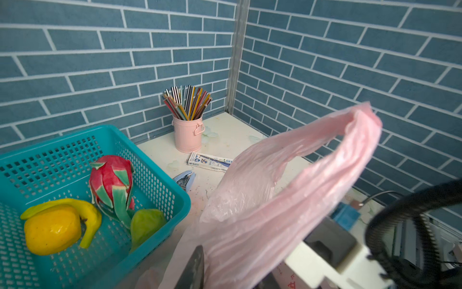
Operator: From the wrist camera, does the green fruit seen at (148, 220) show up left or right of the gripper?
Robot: It's left for the green fruit seen at (148, 220).
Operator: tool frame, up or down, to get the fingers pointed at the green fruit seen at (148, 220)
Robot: In the gripper's frame, pointing straight at the green fruit seen at (148, 220) requires the gripper to move down.
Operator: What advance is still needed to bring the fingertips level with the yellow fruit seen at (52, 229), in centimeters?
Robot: Roughly 13 cm ahead of the tips.
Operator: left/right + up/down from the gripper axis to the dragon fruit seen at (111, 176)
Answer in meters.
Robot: In the gripper's frame, pointing the fingers straight at the dragon fruit seen at (111, 176) calls for a shift of 0.24 m left and 0.10 m down.
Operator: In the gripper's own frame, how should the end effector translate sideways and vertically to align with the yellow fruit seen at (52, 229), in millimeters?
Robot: The alignment correction needed for the yellow fruit seen at (52, 229) in the gripper's frame is 285 mm left and 130 mm down.
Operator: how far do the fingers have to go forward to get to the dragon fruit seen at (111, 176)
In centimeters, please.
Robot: The dragon fruit seen at (111, 176) is 23 cm ahead.
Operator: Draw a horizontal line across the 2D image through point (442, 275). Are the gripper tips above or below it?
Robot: In the 2D image, the gripper tips are above point (442, 275).
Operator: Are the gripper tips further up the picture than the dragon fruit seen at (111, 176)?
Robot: No.
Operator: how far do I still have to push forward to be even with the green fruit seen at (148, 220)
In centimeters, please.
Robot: Something like 16 cm.
